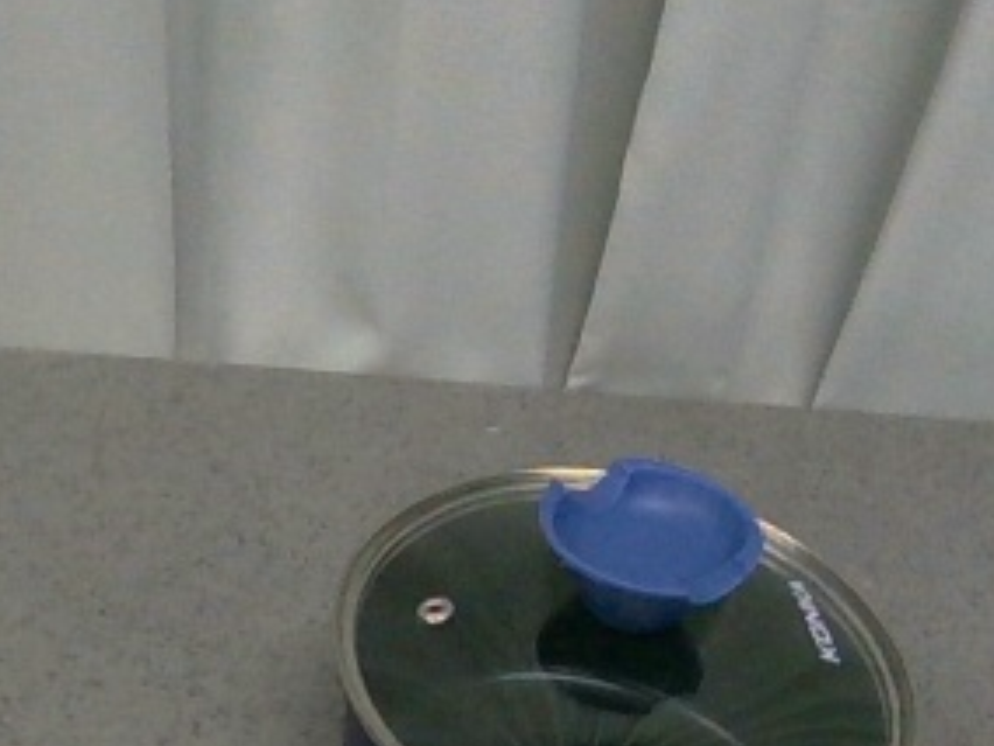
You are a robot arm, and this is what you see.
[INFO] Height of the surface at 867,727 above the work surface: 8 centimeters
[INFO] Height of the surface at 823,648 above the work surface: 9 centimeters
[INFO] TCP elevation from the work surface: 29 centimeters
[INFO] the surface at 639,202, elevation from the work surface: 11 centimeters
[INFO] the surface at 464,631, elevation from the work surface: 8 centimeters
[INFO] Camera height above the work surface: 36 centimeters
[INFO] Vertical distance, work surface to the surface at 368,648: 9 centimeters
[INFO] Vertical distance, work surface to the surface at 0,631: 0 centimeters
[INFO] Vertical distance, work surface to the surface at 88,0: 18 centimeters
